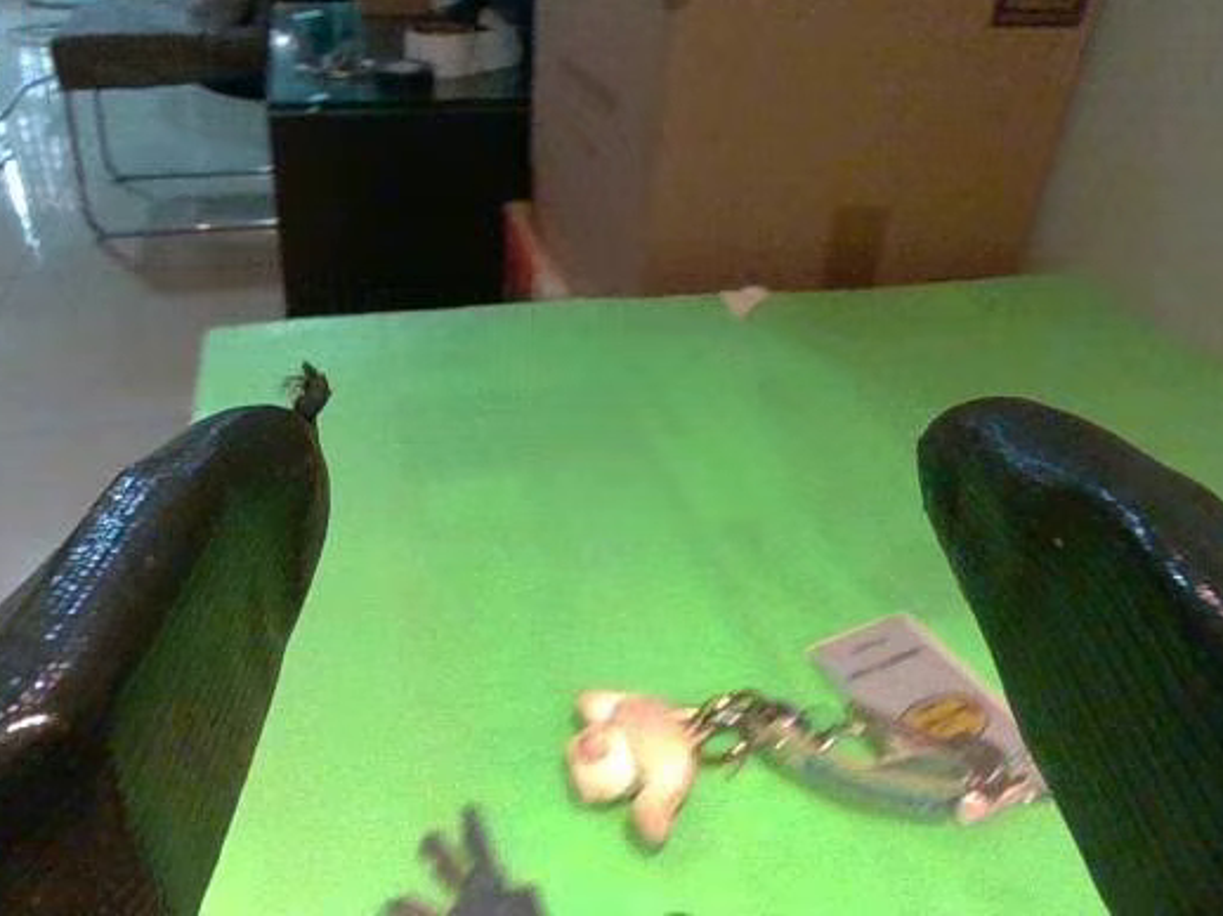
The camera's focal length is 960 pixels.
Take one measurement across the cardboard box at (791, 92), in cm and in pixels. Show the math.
True span ≈ 43.5 cm
Edge pixels: (536, 79), (1067, 108)
Span in the image = √((1067 − 536)² + (108 − 79)²) = 532 px
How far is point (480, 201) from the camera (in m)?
0.98
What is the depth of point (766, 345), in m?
0.59
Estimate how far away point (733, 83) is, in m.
0.61
